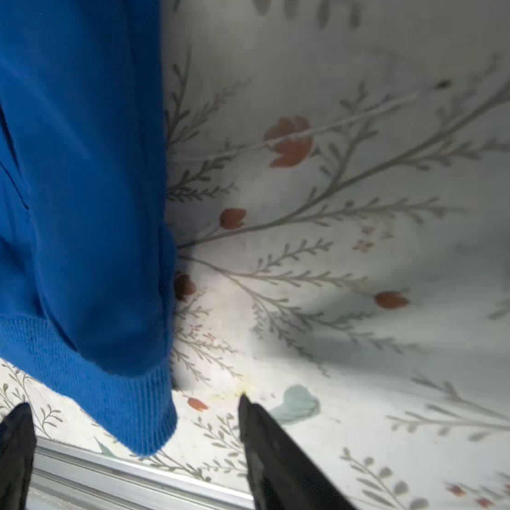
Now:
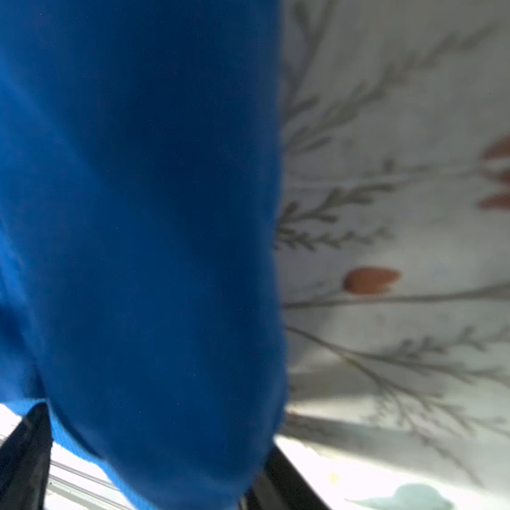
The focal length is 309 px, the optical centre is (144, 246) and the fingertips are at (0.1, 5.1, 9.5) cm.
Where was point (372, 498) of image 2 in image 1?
[272, 409]
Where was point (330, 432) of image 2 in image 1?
[235, 348]
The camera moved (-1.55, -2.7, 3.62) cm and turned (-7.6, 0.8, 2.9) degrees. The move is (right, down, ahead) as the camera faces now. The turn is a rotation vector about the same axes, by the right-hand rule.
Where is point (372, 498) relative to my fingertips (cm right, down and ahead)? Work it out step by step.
Same point in image 1: (272, 409)
Lens distortion: small
Corrected for the turn = (272, 409) rotated by (7.6, -0.8, -2.9) degrees = (267, 353)
Disparity in y = 353 - 498 = -145 px
Pixels from centre = 353 - 246 = 107 px
Depth = (focal length * move down - pixels from centre * move ahead) / disparity = (309 * (-2.7) - 107 * 3.62) / (-145) = (-834.3 - 387.34) / (-145) = -1221.64 / (-145) = 8.4 cm
Right of the camera: about 6.2 cm
Down from the camera: about 6.4 cm
From the fingertips = (right, down, depth) - fingertips = (6.2, 6.4, 8.4) - (0.1, 5.1, 9.5) = (6.1, 1.3, -1.1) cm
Is that point where the fingertips would close? no
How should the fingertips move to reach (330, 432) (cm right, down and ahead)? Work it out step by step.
Same point in image 1: (235, 348)
Lens distortion: small
Corrected for the turn = (235, 348) rotated by (7.6, -0.8, -2.9) degrees = (231, 300)
Disparity in y = 300 - 432 = -132 px
Pixels from centre = 300 - 246 = 54 px
Depth = (focal length * move down - pixels from centre * move ahead) / disparity = (309 * (-2.7) - 54 * 3.62) / (-132) = (-834.3 - 195.48) / (-132) = -1029.78 / (-132) = 7.8 cm
Right of the camera: about 4.7 cm
Down from the camera: about 4.4 cm
From the fingertips = (right, down, depth) - fingertips = (4.7, 4.4, 7.8) - (0.1, 5.1, 9.5) = (4.6, -0.7, -1.7) cm
Is that point where the fingertips would close? maybe
